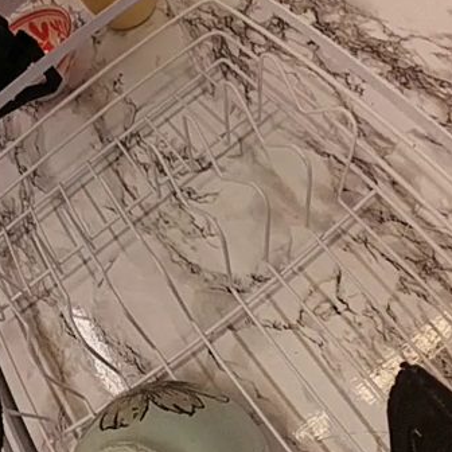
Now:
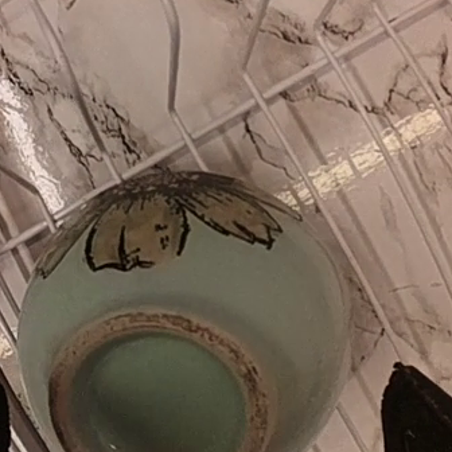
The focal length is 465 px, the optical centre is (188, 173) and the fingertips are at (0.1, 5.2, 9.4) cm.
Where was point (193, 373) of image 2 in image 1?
out of view
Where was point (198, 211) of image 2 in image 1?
[155, 400]
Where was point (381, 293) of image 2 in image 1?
[310, 444]
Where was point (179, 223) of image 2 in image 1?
[144, 406]
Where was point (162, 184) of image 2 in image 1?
[145, 389]
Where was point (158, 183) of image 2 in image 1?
[143, 388]
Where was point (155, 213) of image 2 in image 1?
[134, 402]
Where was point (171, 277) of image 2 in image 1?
[135, 430]
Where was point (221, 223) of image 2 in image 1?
[165, 405]
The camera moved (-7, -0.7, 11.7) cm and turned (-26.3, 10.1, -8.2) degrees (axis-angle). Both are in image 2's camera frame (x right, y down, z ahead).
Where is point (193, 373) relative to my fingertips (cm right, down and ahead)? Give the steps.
Same point in image 1: out of view, so can't triangulate
Estimated depth ≈ 9.5 cm
Right of the camera ≈ 0.1 cm
Down from the camera ≈ 4.4 cm
Offset = (right, down, depth) − fingertips = (0.1, 4.4, 9.5) − (0.1, 5.2, 9.4) = (0.0, -0.8, 0.1) cm
Between the fingers? yes
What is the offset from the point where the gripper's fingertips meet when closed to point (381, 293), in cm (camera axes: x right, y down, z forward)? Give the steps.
Same point in image 1: (310, 444)
Lens distortion: large, but it mostly cancels out here
With the camera's turn undone = (310, 444) rotated by (26.3, -10.1, 8.2) degrees = (194, 209)
Parallax in x = 194 − 381 = -187 px
Pixels from centre = 194 − 188 = 6 px
Depth = (focal length × move right − pixels from centre × move ahead) / parallax = (465 × (-7) − 6 × 11.7) / (-187) = (-3255 − 70.2) / (-187) = -3325.2 / (-187) = 17.8 cm
Right of the camera ≈ 8.1 cm
Down from the camera ≈ 5.0 cm
Offset = (right, down, depth) − fingertips = (8.1, 5.0, 17.8) − (0.1, 5.2, 9.4) = (8.0, -0.2, 8.4) cm
Between the fingers? no
